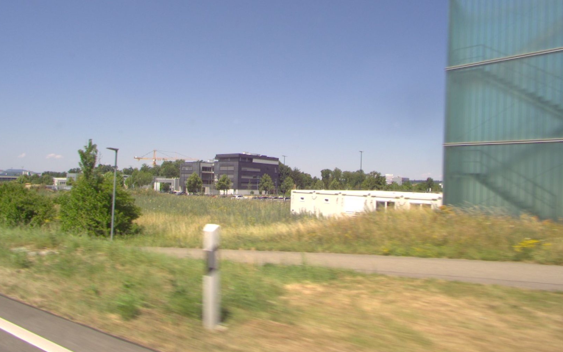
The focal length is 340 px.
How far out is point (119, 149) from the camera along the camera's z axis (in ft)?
61.3

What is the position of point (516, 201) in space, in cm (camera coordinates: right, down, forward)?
(971, 99, 1451)

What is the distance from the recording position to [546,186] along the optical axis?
13.9 m

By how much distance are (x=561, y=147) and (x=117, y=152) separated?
20586 millimetres

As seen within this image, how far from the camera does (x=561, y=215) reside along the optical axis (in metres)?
13.6

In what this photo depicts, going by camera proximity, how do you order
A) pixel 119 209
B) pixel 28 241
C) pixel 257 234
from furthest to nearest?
pixel 119 209
pixel 257 234
pixel 28 241

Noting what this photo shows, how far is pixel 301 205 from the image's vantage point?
120 feet

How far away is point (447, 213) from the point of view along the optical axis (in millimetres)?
15672

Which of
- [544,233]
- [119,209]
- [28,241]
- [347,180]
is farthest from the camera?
[347,180]

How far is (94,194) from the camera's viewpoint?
65.5ft

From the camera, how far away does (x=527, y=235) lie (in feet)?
39.1

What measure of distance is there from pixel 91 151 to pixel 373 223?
16.9 meters

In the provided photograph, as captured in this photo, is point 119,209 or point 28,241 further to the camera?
point 119,209

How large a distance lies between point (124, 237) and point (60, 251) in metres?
11.9

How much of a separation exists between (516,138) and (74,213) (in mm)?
23522

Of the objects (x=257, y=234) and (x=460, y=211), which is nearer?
(x=460, y=211)

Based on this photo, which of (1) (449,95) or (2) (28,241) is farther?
(1) (449,95)

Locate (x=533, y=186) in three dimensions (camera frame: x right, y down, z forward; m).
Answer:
(10.14, 0.39, 14.18)

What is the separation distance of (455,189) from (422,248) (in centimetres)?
546

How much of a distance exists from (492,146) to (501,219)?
299 cm

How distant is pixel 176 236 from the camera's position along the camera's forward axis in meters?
18.9

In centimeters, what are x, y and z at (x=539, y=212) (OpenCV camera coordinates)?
(1030, 142, 1404)

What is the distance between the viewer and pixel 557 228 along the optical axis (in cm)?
1257
